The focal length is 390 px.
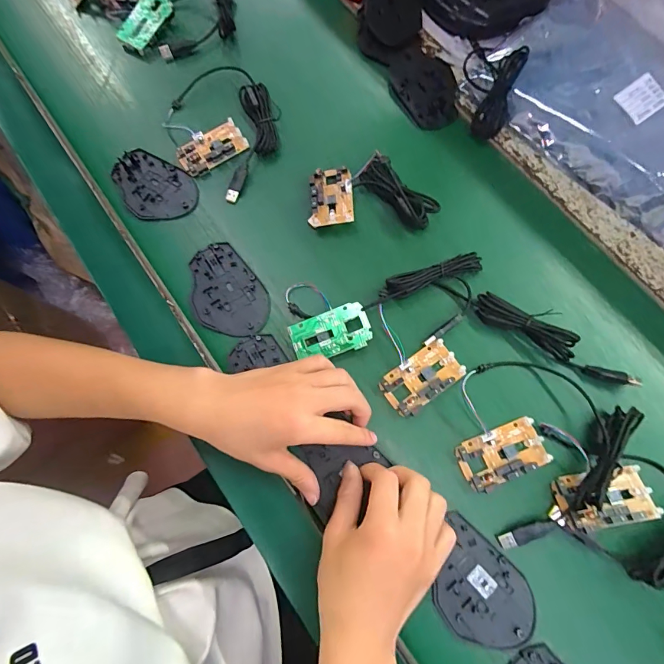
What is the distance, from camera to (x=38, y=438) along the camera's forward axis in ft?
2.730

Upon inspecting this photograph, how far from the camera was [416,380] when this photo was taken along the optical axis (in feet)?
1.256

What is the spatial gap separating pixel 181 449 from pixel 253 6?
34.60 inches

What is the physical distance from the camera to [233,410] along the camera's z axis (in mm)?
325

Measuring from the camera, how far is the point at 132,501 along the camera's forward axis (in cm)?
46.2

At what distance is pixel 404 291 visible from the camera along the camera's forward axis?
396mm

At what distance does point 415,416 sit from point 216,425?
18.5 centimetres

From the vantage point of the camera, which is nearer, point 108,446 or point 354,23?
point 354,23

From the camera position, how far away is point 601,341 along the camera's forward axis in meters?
0.391

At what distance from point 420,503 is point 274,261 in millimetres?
281

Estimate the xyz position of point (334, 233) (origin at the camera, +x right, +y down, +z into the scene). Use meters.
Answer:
(0.002, -0.113, 0.446)

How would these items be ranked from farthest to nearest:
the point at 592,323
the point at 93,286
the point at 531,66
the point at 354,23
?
the point at 93,286, the point at 354,23, the point at 531,66, the point at 592,323

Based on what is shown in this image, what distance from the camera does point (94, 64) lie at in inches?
20.99

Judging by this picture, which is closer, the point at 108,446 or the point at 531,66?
the point at 531,66

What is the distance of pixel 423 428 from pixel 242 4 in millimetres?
630

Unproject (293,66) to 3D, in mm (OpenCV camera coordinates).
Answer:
(-55, -385, 563)

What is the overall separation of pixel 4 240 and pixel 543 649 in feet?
4.969

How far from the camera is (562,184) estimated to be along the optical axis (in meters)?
0.443

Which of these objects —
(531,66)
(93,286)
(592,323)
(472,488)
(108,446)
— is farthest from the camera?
(93,286)

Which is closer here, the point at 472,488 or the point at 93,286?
the point at 472,488

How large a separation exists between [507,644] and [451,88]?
58.0 cm

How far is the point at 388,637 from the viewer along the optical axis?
11.03 inches

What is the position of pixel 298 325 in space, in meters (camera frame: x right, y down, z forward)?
(-0.034, -0.006, 0.391)
